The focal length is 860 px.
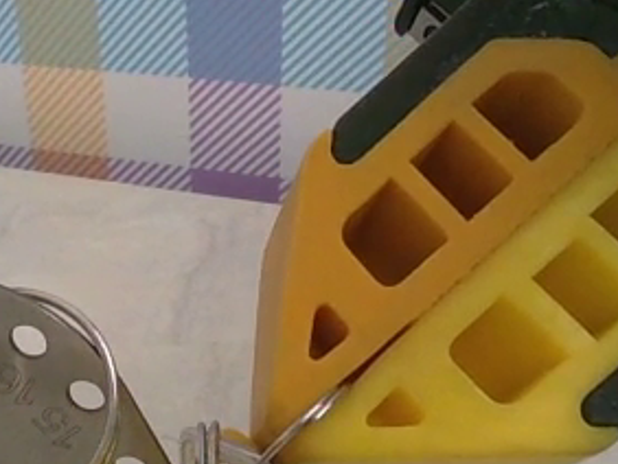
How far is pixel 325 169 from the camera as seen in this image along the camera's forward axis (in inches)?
4.36

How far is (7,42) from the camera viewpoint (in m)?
0.809

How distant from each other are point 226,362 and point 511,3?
425 mm

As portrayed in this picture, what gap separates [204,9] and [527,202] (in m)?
0.677

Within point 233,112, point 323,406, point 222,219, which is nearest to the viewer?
point 323,406

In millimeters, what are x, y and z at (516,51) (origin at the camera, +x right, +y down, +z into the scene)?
(26, -23, 114)

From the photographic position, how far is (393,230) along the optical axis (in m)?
0.115

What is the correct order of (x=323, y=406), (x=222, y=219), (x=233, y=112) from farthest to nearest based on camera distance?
1. (x=233, y=112)
2. (x=222, y=219)
3. (x=323, y=406)

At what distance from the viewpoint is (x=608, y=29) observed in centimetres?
11.7

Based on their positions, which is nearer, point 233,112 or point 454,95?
point 454,95

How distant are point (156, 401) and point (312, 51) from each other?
369mm

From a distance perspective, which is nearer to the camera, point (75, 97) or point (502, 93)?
point (502, 93)

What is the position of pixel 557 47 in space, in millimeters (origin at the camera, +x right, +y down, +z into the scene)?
(32, -24, 115)

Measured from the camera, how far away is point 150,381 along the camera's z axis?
501 mm

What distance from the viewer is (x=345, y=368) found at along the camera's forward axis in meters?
0.106

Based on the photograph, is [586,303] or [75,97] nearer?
[586,303]

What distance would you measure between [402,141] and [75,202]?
0.632 meters

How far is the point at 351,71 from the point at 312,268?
648 millimetres

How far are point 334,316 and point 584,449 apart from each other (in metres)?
0.033

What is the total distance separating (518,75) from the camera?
0.374 ft

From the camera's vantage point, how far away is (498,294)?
0.108m

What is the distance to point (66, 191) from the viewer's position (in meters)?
0.730

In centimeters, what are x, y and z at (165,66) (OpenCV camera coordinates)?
(-13.2, -15.3, 78.1)
